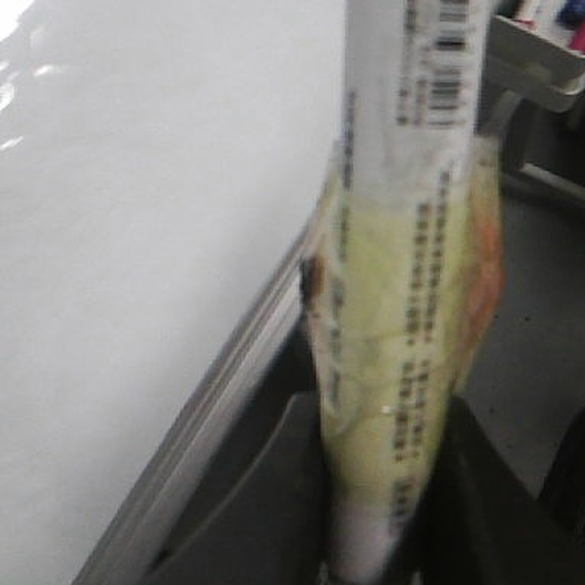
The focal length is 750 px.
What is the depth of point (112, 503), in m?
0.236
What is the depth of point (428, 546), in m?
0.099
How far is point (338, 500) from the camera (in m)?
0.094
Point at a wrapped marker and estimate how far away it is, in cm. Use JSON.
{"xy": [410, 210], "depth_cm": 7.9}
